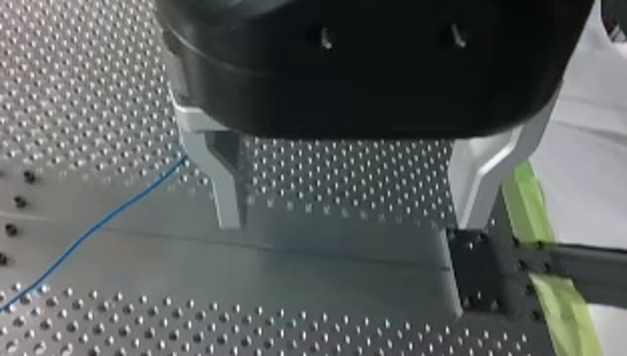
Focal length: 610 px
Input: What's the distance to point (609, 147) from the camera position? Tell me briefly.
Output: Depth: 82.8 centimeters.
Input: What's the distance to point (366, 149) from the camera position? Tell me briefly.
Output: Depth: 70.1 centimeters.
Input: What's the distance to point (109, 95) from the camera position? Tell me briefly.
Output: Depth: 65.3 centimeters.
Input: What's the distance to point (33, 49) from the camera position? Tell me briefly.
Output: Depth: 66.8 centimeters.
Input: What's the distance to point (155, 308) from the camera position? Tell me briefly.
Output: Depth: 51.2 centimeters.
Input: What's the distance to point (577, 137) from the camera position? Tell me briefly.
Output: Depth: 82.4 centimeters.
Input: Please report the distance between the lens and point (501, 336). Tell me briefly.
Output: Looks like 58.4 centimeters.
